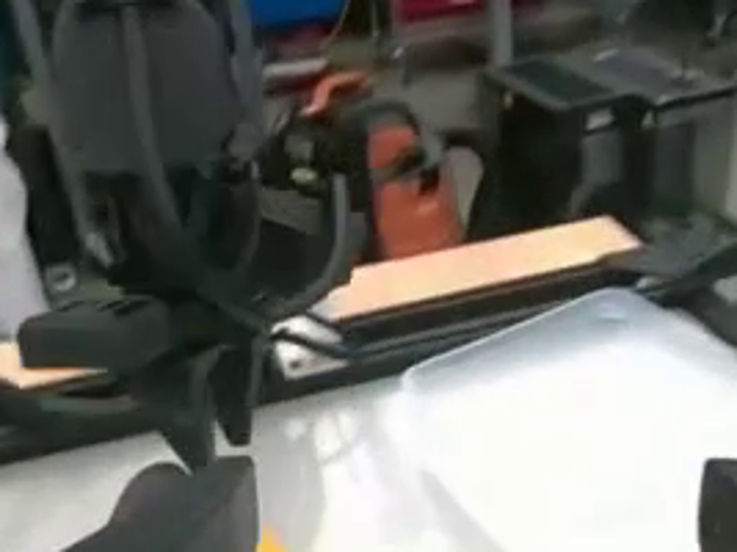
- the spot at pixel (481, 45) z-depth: 172 inches
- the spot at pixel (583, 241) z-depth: 33 inches
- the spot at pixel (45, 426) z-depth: 25 inches
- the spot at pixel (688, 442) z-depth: 23 inches
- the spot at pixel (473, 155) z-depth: 104 inches
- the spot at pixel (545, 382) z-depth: 26 inches
